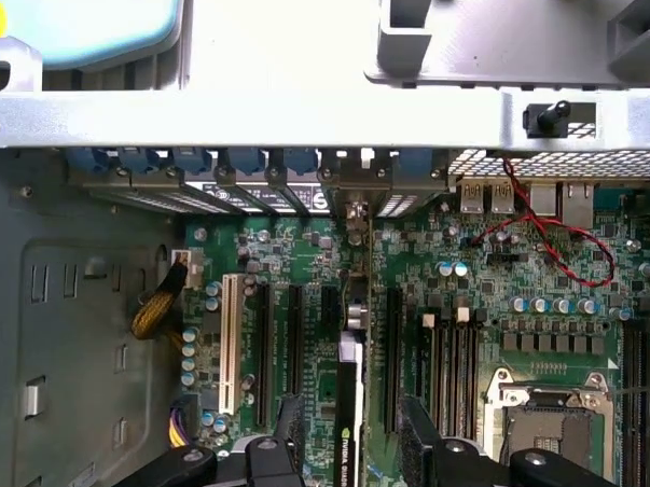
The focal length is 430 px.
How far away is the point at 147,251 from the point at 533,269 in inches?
9.21

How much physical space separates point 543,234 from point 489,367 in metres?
0.088

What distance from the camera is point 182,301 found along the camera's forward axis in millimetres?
276

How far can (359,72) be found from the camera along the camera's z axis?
0.971ft

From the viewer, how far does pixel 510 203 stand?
0.253 meters

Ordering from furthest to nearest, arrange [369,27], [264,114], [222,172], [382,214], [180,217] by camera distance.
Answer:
[369,27] → [180,217] → [382,214] → [222,172] → [264,114]

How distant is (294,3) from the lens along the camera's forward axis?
11.75 inches

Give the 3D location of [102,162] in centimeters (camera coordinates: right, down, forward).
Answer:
(-8.5, -3.1, 16.0)

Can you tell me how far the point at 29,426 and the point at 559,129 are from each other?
0.204 metres

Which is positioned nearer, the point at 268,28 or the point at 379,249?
the point at 379,249

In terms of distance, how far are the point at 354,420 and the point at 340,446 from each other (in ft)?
0.047

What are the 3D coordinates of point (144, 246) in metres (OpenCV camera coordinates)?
(-0.103, 0.002, 0.239)

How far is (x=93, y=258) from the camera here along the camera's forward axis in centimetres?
19.0

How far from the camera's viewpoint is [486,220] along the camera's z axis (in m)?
0.268

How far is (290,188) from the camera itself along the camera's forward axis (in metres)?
0.174

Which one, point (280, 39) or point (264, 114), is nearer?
point (264, 114)

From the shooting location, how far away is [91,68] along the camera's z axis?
0.285 metres
